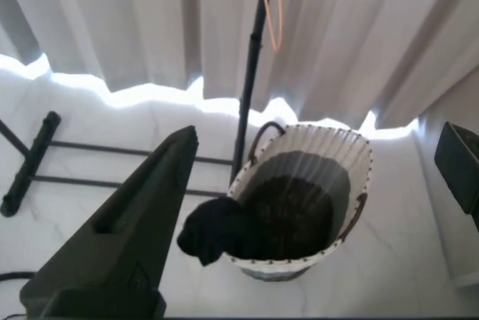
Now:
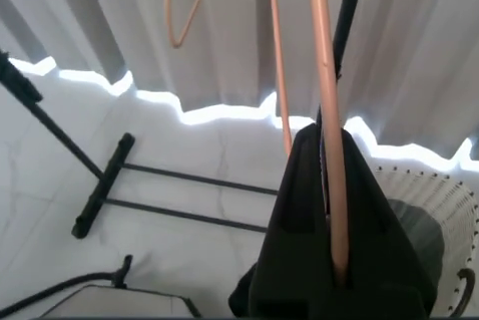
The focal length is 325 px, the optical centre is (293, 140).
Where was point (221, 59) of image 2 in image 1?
[148, 37]
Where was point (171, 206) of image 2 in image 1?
[107, 180]
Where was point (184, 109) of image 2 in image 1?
[111, 89]
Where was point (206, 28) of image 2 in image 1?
[132, 7]
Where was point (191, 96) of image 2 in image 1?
[117, 76]
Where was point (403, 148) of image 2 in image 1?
[319, 122]
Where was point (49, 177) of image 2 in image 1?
out of view
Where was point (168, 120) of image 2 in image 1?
[93, 102]
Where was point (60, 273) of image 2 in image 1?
out of view
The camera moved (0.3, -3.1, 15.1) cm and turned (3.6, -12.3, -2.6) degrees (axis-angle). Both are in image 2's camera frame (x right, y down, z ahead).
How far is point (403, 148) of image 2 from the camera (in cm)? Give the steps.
In image 1: (319, 122)
Lens distortion: small
Corrected for the turn = (319, 122) rotated by (-3.6, 12.3, 2.6) degrees = (392, 145)
Parallax in x = 392 - 403 = -11 px
Pixels from centre = 392 - 293 = 99 px
Depth = (focal length * move right - pixels from centre * move ahead) / parallax = (325 * 0.3 - 99 * 15.1) / (-11) = (97.5 - 1494.9) / (-11) = -1397.4 / (-11) = 127.0 cm
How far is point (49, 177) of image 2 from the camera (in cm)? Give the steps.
In image 1: out of view, so can't triangulate
Depth ≈ 113.6 cm
